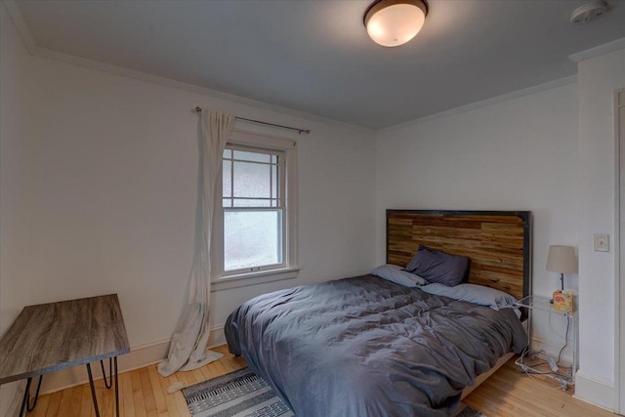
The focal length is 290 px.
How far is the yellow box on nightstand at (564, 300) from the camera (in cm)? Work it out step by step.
Edges: (551, 301), (574, 301)
Actual span ~ 18.3 cm
Span in pixels = 574 - 551 = 23 px
Distance from the camera = focal length * actual span / span in pixels = 290 * 18.3 / 23 = 230.7 cm
